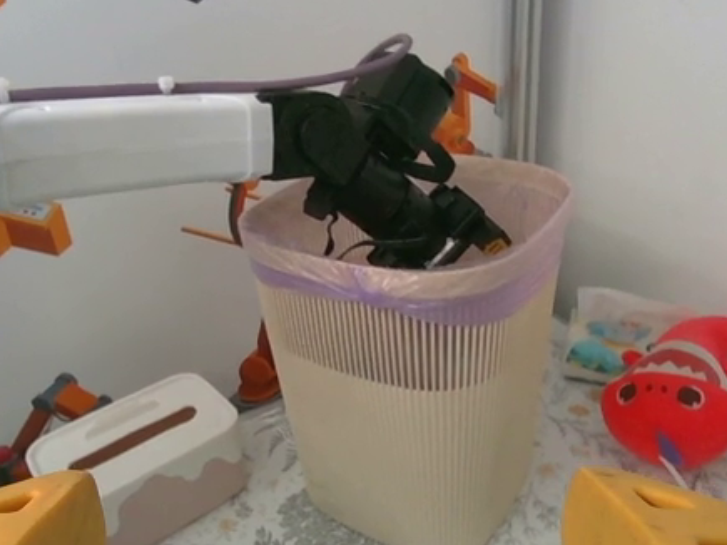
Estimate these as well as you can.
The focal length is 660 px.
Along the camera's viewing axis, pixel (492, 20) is 82.7 centimeters out.
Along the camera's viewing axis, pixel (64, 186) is 36.1 centimeters out.
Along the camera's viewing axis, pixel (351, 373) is 51.5 centimeters out.
